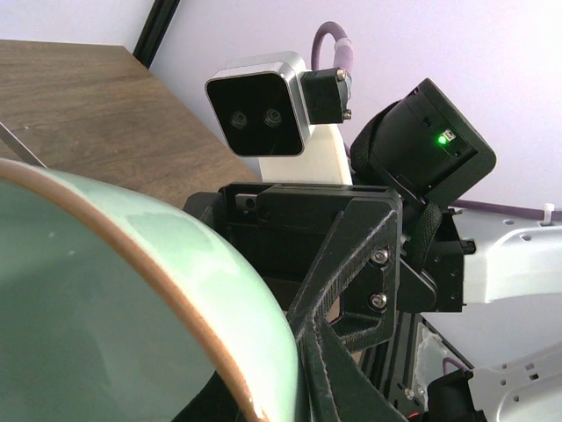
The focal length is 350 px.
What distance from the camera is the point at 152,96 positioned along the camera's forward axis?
2.051ft

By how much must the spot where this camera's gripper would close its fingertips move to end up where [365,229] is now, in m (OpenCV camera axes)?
(0.030, -0.029, 0.035)

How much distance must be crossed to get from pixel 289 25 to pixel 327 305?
0.611 meters

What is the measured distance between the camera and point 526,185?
55.8 centimetres

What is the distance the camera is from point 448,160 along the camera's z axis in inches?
8.23

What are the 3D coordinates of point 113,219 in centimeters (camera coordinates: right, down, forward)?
(-2.6, 0.1, 5.2)

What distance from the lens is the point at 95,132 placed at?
484 millimetres

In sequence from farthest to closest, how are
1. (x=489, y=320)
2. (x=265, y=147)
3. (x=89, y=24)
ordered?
(x=489, y=320) → (x=89, y=24) → (x=265, y=147)

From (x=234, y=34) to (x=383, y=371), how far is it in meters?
0.642

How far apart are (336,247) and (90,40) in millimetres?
684

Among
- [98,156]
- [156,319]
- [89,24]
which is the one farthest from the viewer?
[89,24]

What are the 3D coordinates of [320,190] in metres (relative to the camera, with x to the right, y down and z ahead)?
(0.017, -0.011, 0.165)

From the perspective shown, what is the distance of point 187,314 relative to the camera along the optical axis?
0.054 metres

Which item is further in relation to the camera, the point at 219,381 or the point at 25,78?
the point at 25,78

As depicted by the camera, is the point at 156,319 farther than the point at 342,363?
Yes

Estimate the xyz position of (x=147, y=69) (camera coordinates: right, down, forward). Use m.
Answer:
(-0.271, -0.284, 0.674)

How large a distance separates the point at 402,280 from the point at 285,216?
4.47 inches

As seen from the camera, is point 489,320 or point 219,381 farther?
point 489,320

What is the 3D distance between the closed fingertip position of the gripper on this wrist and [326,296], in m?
0.022

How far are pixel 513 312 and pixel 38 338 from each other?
0.753 meters

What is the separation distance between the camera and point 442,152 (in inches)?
8.13

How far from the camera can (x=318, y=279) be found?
0.114 metres

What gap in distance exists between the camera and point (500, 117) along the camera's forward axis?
539mm

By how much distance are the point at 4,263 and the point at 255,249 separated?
0.360 feet

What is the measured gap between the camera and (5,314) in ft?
0.342

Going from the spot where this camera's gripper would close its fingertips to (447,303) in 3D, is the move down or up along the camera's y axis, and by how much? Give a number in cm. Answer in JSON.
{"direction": "down", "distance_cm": 3.1}

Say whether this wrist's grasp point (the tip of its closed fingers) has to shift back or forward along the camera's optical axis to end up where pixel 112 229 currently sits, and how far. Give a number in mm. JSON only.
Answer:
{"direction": "back", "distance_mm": 44}
